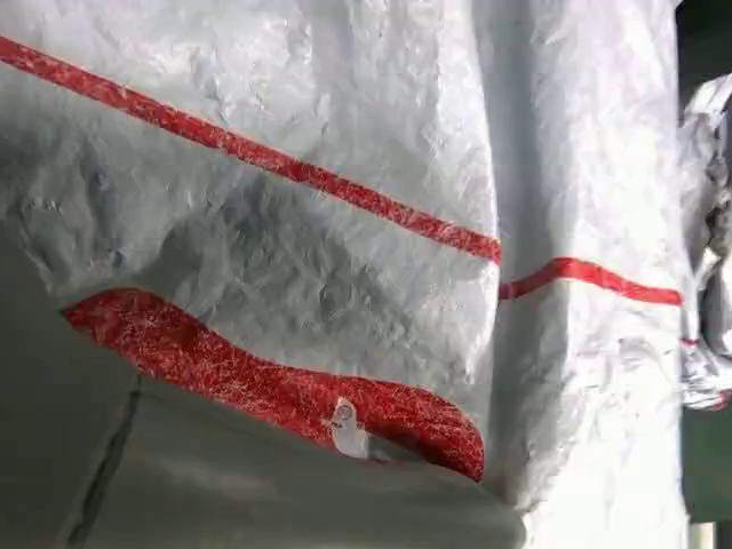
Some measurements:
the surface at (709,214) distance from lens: 0.25 meters
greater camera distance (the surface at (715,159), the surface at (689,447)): The surface at (689,447)
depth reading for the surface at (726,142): 0.26 meters
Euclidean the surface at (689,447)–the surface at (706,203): 0.19 meters
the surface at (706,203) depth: 0.25 meters
